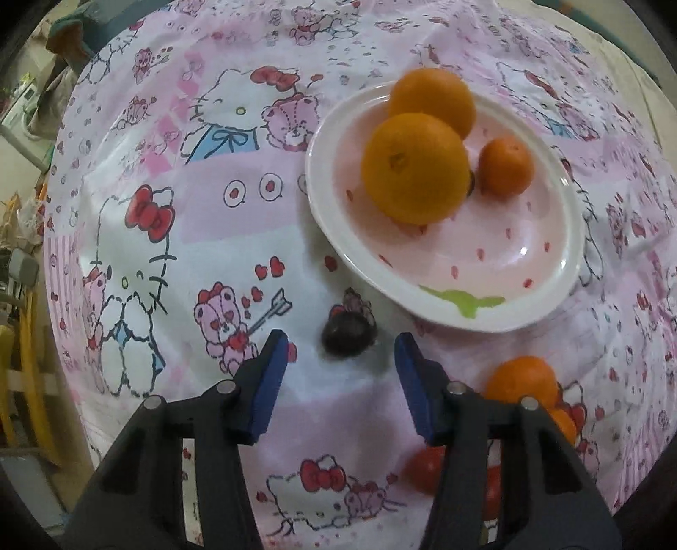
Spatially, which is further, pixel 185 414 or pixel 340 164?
pixel 340 164

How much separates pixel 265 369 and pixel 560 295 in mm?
159

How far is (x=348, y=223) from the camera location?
13.9cm

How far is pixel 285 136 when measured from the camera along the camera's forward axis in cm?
16.0

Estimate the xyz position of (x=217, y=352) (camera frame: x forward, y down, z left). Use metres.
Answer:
(0.119, 0.042, 0.063)

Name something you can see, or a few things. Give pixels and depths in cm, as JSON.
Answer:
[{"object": "small tangerine", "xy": [505, 167], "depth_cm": 13.6}, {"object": "loose dark grape", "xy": [347, 334], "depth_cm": 12.4}]

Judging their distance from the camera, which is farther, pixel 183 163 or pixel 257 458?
pixel 183 163

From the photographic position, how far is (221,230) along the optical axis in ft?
0.447

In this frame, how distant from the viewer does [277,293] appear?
0.437 feet

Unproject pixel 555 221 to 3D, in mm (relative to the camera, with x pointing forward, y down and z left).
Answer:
(140, -37, -158)

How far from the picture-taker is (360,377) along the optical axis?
0.126m

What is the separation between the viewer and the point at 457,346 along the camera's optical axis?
13.0 cm

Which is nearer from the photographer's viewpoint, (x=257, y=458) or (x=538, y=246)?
(x=257, y=458)

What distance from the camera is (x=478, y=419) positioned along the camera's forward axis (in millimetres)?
57

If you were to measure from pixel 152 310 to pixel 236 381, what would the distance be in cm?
8.2

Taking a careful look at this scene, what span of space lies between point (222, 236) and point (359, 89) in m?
0.156

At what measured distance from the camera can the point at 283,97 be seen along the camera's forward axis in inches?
6.72
